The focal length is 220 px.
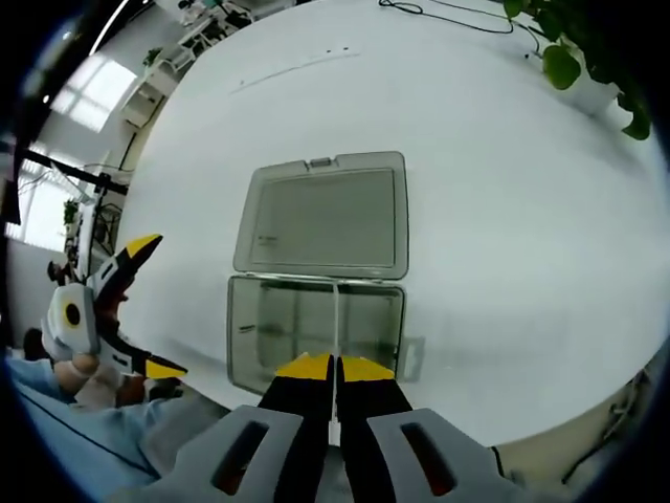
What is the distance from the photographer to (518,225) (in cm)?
16.6

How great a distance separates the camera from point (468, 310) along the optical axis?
0.174 metres

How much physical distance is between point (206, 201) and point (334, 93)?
9.85 inches

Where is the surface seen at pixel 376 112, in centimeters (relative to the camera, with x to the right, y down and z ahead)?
(5.1, -17.9, 23.1)

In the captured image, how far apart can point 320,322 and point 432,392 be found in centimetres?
13.5

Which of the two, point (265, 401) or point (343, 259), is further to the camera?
point (343, 259)

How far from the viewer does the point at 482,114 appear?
7.44 inches

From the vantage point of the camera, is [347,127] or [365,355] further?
[347,127]

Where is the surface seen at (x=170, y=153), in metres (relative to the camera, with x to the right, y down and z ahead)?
(-0.400, -0.250, 0.384)

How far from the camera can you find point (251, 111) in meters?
0.303

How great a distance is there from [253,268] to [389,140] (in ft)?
0.658

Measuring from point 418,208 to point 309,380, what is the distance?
0.182 meters

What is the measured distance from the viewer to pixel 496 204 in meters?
0.177

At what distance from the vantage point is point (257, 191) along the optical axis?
0.228 meters

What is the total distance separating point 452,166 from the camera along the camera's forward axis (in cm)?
19.6

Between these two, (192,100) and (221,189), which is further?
(192,100)

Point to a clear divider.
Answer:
(335, 315)

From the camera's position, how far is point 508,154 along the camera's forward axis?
176 mm
